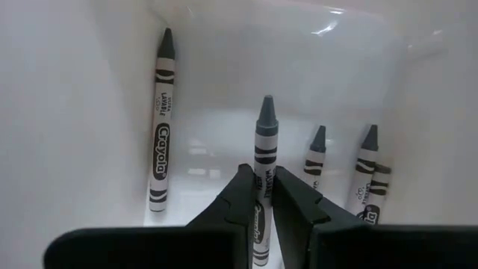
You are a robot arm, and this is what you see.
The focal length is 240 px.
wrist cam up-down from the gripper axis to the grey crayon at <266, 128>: 0.024 metres up
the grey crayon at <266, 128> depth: 0.097 metres
